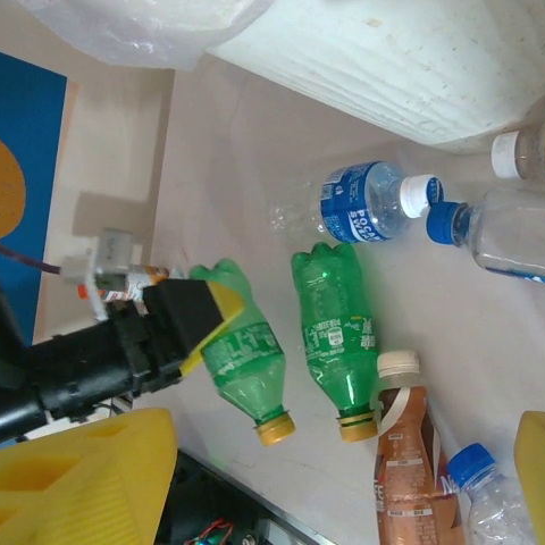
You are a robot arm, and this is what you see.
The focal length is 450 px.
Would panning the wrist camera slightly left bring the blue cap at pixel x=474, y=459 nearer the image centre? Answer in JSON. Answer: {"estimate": "no"}
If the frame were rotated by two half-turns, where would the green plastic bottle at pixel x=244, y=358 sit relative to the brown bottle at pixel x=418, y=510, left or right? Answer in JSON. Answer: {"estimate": "left"}
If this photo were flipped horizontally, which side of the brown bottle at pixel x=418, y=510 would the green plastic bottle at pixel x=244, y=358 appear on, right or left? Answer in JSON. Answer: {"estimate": "right"}
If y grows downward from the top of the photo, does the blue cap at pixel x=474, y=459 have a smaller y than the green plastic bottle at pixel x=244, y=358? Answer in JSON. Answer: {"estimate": "no"}
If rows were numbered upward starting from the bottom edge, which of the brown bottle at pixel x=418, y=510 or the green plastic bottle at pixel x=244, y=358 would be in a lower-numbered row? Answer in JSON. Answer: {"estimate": "the brown bottle"}
